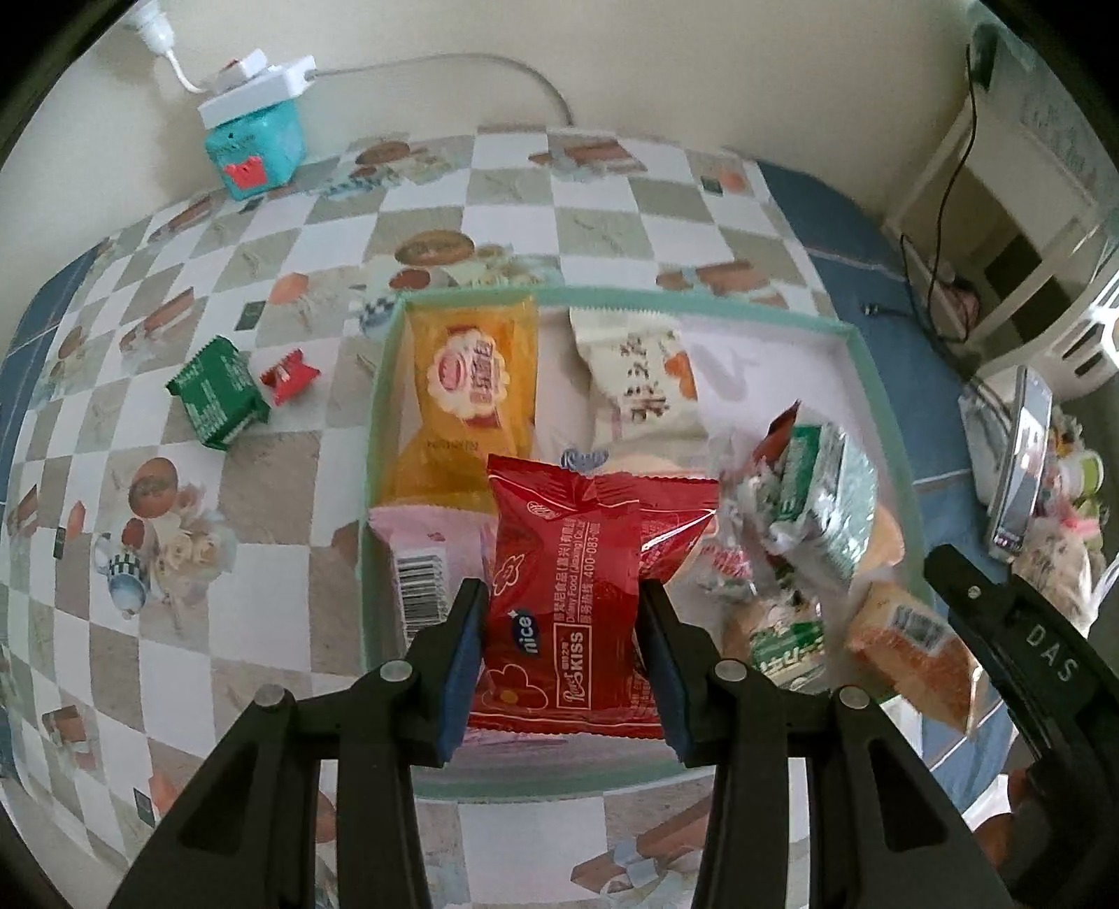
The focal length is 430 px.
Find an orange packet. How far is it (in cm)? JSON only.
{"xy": [473, 392], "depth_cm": 16.6}
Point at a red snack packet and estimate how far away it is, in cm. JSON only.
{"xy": [588, 595], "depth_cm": 9.7}
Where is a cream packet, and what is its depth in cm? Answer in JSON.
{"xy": [633, 382], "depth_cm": 20.3}
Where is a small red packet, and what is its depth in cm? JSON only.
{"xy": [289, 378], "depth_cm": 19.0}
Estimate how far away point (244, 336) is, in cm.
21.6
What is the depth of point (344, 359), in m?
0.217
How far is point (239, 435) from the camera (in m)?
0.195
